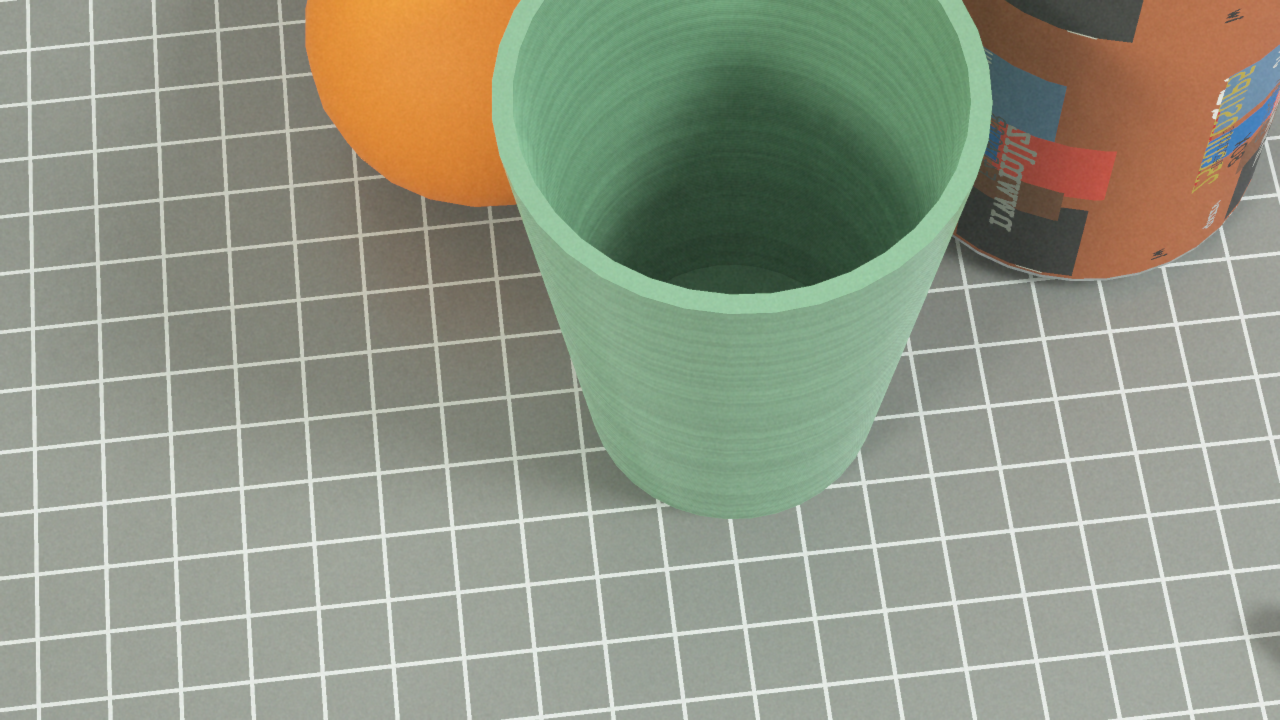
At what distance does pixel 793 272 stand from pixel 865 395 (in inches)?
2.13

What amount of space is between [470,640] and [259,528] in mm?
41

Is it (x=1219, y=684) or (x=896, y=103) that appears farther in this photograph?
(x=1219, y=684)

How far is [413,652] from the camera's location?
45.1 centimetres

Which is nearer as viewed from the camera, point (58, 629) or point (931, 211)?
point (931, 211)

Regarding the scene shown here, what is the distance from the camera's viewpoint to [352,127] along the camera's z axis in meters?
0.46

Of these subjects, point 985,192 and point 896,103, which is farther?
point 985,192

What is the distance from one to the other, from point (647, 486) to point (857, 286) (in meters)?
0.10

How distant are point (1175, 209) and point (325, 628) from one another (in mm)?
158

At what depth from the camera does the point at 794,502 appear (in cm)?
45.9

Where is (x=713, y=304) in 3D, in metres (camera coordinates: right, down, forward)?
(0.010, -0.008, 0.372)

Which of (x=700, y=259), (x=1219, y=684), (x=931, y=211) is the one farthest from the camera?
(x=700, y=259)

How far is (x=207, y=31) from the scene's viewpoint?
506 millimetres

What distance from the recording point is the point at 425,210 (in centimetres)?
48.8

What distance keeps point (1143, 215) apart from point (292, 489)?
5.91 inches

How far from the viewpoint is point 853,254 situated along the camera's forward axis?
45.6cm

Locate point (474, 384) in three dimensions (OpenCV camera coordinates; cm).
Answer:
(-2.9, 0.4, 47.3)

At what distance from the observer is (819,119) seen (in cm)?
43.7

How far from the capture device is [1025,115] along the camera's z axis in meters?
0.43

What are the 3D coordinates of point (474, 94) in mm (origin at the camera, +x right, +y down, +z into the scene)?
(-27, -43, 444)

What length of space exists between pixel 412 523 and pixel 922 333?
94 mm

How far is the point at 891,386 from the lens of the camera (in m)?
0.47

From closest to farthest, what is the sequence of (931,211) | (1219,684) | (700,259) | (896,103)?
1. (931,211)
2. (896,103)
3. (1219,684)
4. (700,259)
